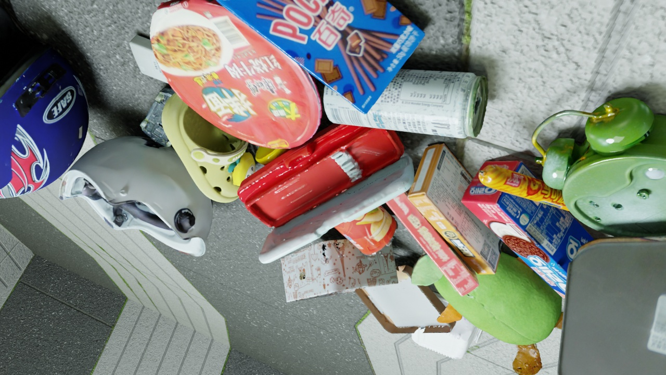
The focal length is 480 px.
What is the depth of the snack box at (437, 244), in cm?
57.2
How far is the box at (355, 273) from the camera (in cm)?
79.5
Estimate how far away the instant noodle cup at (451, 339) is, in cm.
89.4
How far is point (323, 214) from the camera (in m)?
0.60
